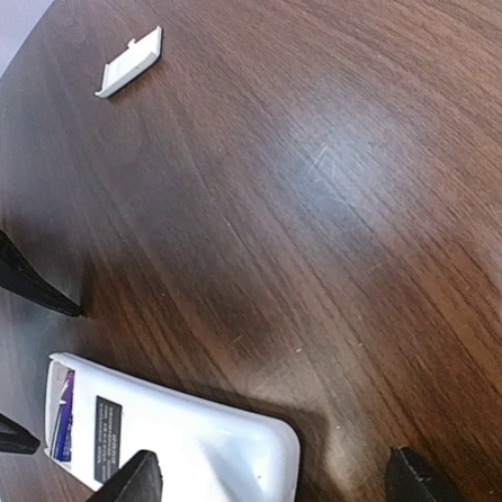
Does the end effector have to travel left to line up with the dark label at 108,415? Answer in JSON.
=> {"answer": true}
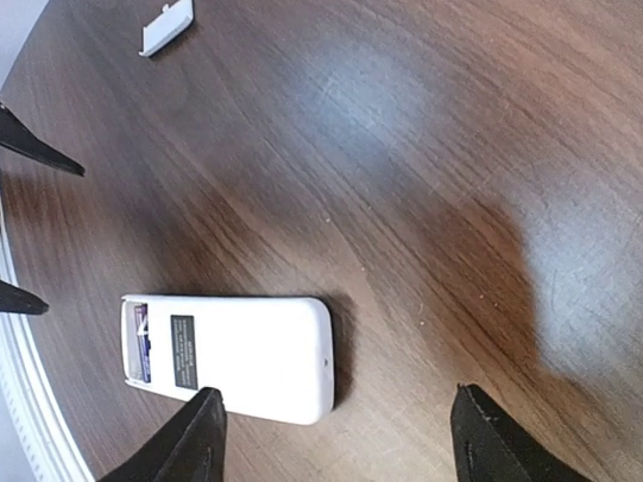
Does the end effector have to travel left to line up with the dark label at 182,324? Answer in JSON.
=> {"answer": true}
